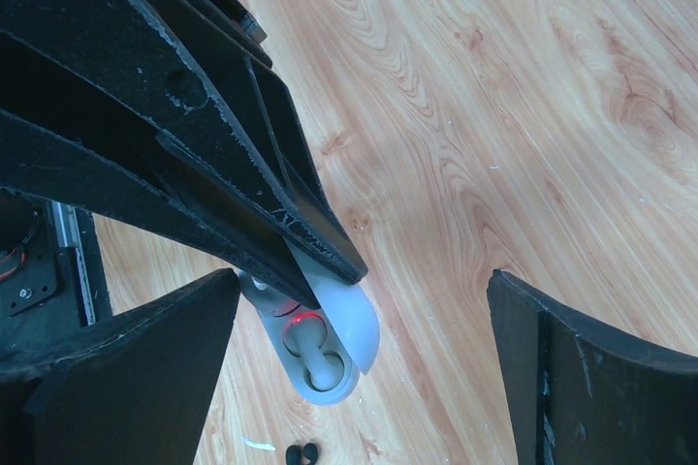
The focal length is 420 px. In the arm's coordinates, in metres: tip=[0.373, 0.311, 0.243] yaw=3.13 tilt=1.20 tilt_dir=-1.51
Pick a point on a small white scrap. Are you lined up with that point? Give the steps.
Small white scrap: at (263, 446)
Going straight down, the gripper lands at: (358, 280)
Offset right in the picture ≈ -0.136 m
Offset up in the picture ≈ -0.096 m
Picture right, in the arm's axes = (cos(yaw), sin(yaw)) = (cos(3.13), sin(3.13)) = (-1.000, 0.012)
Picture up, in the arm's axes = (-sin(yaw), cos(yaw)) = (-0.012, -1.000)
Move = offset right · picture right + offset up · picture up = -0.136 · (-1.000, 0.012) + (-0.096) · (-0.012, -1.000) = (0.137, 0.094) m
Goal = tip + move = (0.373, 0.311) + (0.137, 0.094) = (0.510, 0.405) m
Distance to move = √(0.137² + 0.094²) = 0.166 m
Lined up (within 0.02 m)? 0.166 ≥ 0.02, so no
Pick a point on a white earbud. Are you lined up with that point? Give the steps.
White earbud: at (305, 331)
Going straight down, the gripper lands at: (358, 280)
Offset right in the picture ≈ -0.019 m
Offset up in the picture ≈ -0.018 m
Picture right, in the arm's axes = (cos(yaw), sin(yaw)) = (cos(3.13), sin(3.13)) = (-1.000, 0.012)
Picture up, in the arm's axes = (-sin(yaw), cos(yaw)) = (-0.012, -1.000)
Move = offset right · picture right + offset up · picture up = -0.019 · (-1.000, 0.012) + (-0.018) · (-0.012, -1.000) = (0.019, 0.018) m
Goal = tip + move = (0.373, 0.311) + (0.019, 0.018) = (0.392, 0.329) m
Distance to move = √(0.019² + 0.018²) = 0.026 m
Lined up (within 0.02 m)? 0.026 ≥ 0.02, so no
